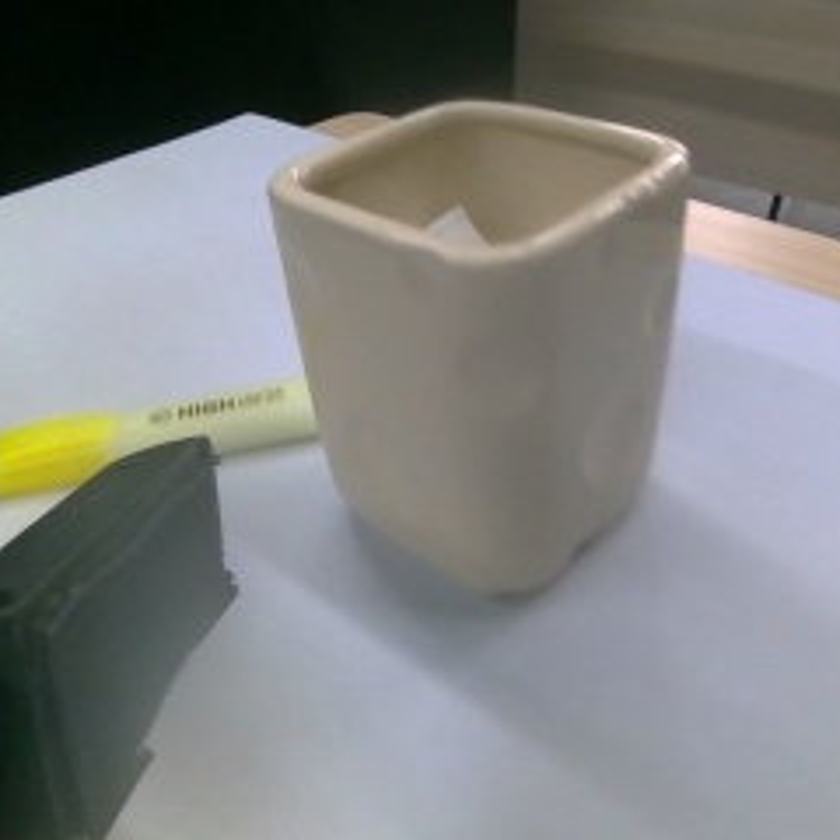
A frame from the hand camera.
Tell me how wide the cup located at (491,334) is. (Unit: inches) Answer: Around 3.7 in across.
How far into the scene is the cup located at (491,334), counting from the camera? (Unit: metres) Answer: Approximately 0.150 m.
